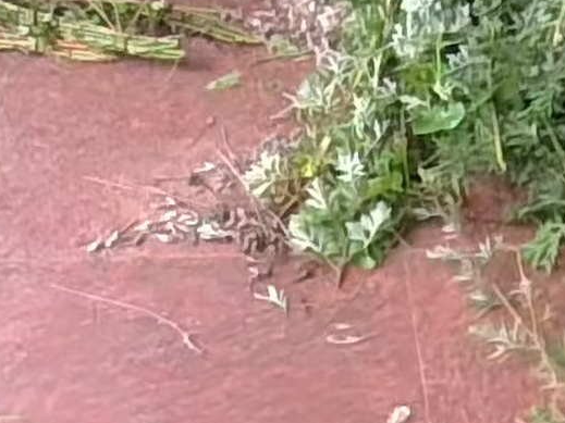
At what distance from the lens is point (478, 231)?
1076 millimetres

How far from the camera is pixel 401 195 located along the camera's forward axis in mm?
1077

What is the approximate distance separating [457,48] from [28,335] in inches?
24.07

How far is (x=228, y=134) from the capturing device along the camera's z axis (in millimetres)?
1210

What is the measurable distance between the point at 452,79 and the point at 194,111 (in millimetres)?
385

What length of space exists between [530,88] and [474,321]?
0.276m

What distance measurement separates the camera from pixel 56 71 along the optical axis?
4.300ft

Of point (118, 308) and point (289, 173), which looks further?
point (289, 173)

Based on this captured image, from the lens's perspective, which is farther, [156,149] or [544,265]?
[156,149]

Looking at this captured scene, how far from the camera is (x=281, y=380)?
949 millimetres

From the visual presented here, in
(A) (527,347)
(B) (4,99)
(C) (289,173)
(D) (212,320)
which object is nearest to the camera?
(A) (527,347)

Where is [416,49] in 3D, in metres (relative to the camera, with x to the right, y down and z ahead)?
(0.161, -0.195, 1.064)

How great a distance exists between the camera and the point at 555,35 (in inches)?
40.31

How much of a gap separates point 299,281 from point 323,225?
76 mm

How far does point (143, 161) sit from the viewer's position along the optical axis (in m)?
1.182

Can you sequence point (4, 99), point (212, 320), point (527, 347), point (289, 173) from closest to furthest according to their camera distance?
point (527, 347) < point (212, 320) < point (289, 173) < point (4, 99)

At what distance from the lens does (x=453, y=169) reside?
1.035 metres

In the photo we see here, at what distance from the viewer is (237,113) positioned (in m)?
1.245

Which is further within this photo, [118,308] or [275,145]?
[275,145]

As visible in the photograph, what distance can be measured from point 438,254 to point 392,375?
0.177 m

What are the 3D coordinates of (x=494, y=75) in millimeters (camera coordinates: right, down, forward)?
(247, -159, 1036)

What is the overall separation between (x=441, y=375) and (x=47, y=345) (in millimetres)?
443

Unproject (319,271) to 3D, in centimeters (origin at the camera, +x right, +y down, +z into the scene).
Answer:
(4.4, 7.1, 104.3)
